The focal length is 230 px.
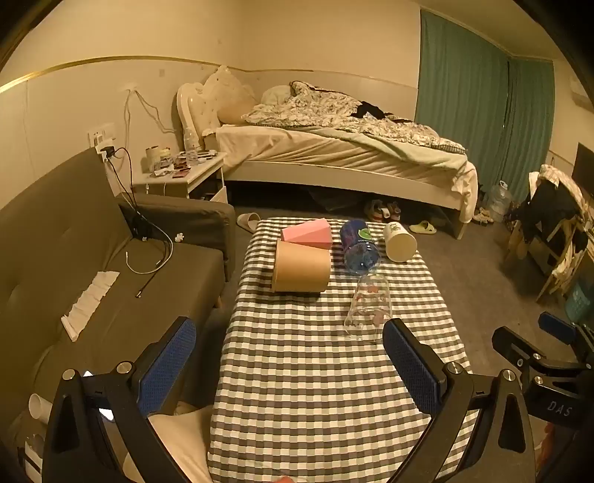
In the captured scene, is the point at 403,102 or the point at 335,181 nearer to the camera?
the point at 335,181

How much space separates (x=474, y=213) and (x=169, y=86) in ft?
9.406

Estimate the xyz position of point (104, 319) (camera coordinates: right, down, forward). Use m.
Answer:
(-0.576, 0.202, 0.521)

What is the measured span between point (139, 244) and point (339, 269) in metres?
0.812

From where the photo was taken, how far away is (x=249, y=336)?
32.4 cm

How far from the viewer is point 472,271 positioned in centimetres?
117.9

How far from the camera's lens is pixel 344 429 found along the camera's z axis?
218 millimetres

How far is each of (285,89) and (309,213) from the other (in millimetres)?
1136

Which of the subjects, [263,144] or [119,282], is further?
[263,144]

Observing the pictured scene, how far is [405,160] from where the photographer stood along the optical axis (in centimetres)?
120.3

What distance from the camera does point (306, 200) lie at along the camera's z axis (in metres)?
1.796

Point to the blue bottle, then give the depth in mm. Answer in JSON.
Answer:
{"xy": [358, 246], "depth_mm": 406}

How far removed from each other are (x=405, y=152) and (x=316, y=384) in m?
1.388

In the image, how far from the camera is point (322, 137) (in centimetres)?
126.4

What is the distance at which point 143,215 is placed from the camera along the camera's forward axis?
0.803 m

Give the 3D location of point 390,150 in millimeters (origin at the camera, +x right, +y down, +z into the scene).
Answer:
(627, -638, 1201)

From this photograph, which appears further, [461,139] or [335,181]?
[461,139]

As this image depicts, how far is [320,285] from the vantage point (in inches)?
14.23
